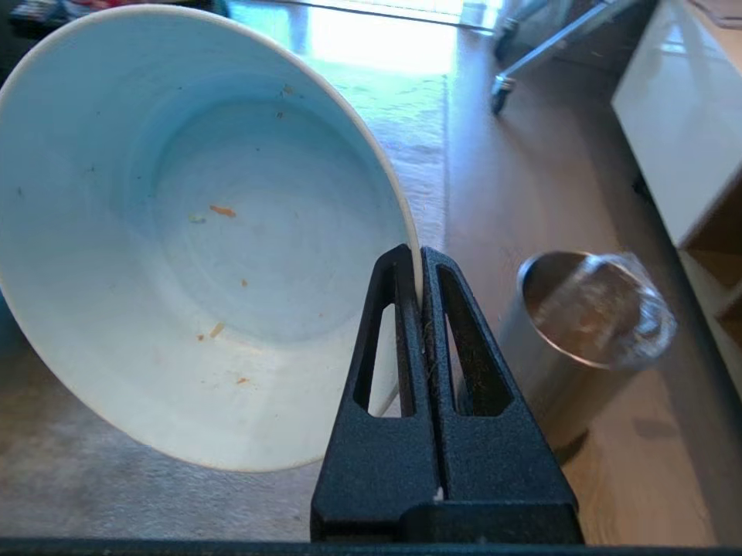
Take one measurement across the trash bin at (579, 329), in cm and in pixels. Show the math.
Actual size ≈ 21.4 cm
Edges: (535, 256), (618, 392)
Size in the image = √((618 - 535)² + (392 - 256)²) = 159 px
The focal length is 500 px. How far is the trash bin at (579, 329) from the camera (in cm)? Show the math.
Depth = focal length · actual size / size in the image = 500 · 21.4 / 159 = 67.3 cm
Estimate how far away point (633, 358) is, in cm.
65.2
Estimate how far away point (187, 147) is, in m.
0.162
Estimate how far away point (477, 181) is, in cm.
128.2
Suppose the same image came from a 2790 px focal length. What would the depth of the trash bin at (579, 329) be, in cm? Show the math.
Depth = focal length · actual size / size in the image = 2790 · 21.4 / 159 = 375.5 cm
